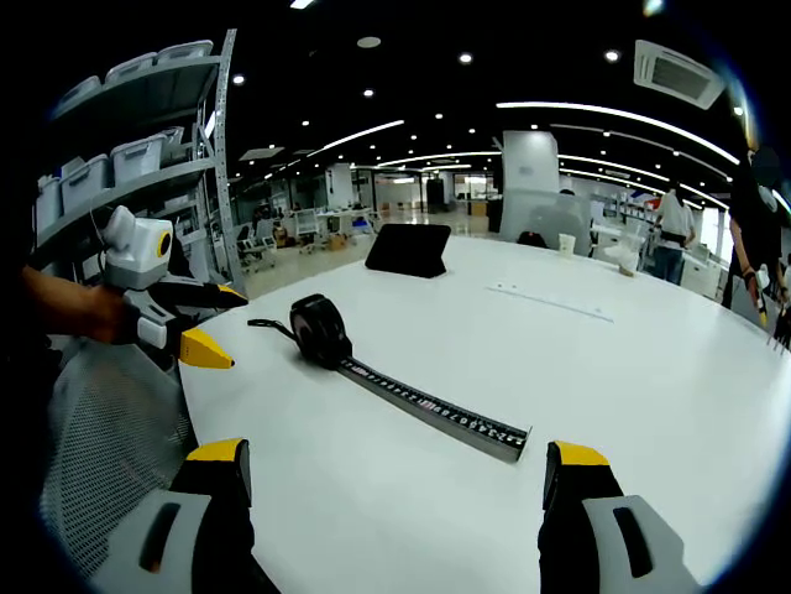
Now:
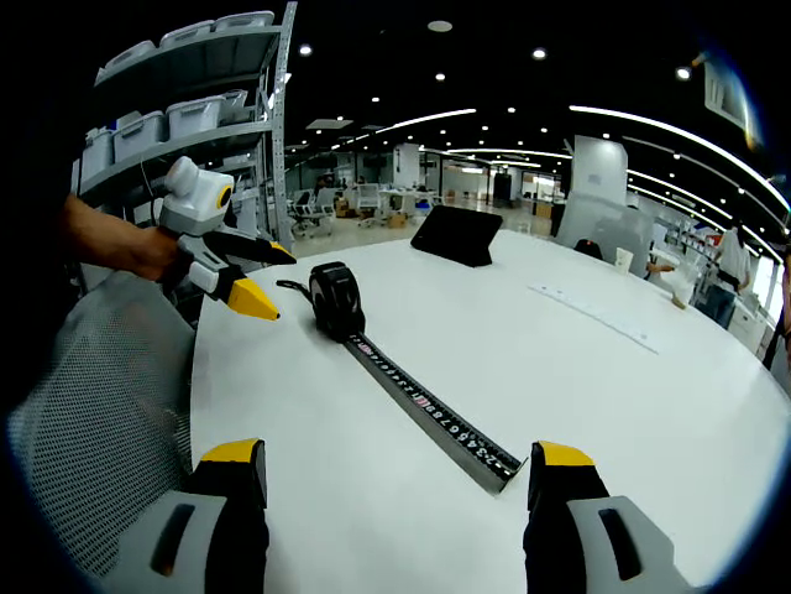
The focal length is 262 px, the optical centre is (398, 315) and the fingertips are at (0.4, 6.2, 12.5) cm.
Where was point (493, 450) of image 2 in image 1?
[501, 429]
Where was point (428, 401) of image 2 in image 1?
[433, 403]
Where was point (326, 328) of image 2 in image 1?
[318, 359]
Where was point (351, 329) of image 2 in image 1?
[341, 356]
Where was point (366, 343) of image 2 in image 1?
[358, 365]
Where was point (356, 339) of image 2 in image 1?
[348, 364]
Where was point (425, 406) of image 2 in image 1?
[432, 408]
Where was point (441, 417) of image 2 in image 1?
[449, 414]
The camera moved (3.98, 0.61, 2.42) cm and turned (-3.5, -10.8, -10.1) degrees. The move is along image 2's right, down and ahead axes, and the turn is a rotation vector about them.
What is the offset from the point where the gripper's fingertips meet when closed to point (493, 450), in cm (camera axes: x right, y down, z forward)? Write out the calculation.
Same point in image 1: (501, 429)
Lens distortion: significant, but it mostly cancels in the depth
With the camera's turn undone = (501, 429) rotated by (3.5, 10.8, 10.1) degrees = (537, 441)
Disparity in x = 537 - 493 = 44 px
Pixels from centre = 537 - 398 = 139 px
Depth = (focal length × move right - pixels from centre × move ahead) / disparity = (262 × 3.98 - 139 × 2.42) / 44 = (1042.76 - 336.38) / 44 = 706.38 / 44 = 16.1 cm
Right of the camera ≈ 6.8 cm
Down from the camera ≈ 9.7 cm
Offset = (right, down, depth) - fingertips = (6.8, 9.7, 16.1) - (0.4, 6.2, 12.5) = (6.4, 3.5, 3.6) cm
Between the fingers? no
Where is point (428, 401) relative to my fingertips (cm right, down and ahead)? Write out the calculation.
Same point in image 1: (433, 403)
Lens distortion: small
With the camera's turn undone = (433, 403) rotated by (3.5, 10.8, 10.1) degrees = (468, 398)
Disparity in x = 468 - 428 = 40 px
Pixels from centre = 468 - 398 = 70 px
Depth = (focal length × move right - pixels from centre × move ahead) / disparity = (262 × 3.98 - 70 × 2.42) / 40 = (1042.76 - 169.4) / 40 = 873.36 / 40 = 21.8 cm
Right of the camera ≈ 2.6 cm
Down from the camera ≈ 7.5 cm
Offset = (right, down, depth) - fingertips = (2.6, 7.5, 21.8) - (0.4, 6.2, 12.5) = (2.2, 1.3, 9.3) cm
Between the fingers? no
